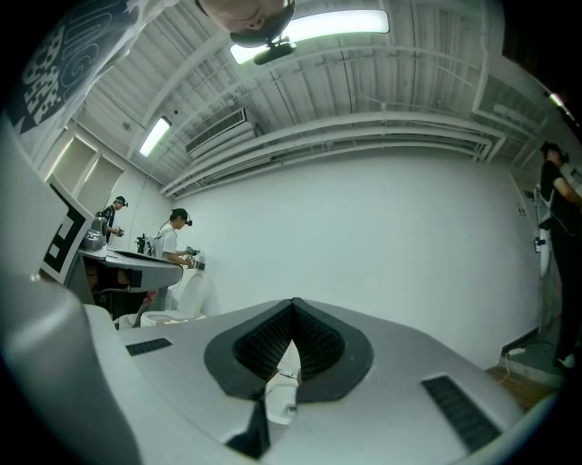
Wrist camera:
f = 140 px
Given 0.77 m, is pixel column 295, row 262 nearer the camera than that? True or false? False.
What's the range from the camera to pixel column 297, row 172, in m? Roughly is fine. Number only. 1.7
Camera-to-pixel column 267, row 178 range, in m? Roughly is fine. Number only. 1.8
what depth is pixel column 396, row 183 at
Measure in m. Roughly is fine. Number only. 1.1
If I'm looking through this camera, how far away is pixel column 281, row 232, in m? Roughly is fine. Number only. 1.4
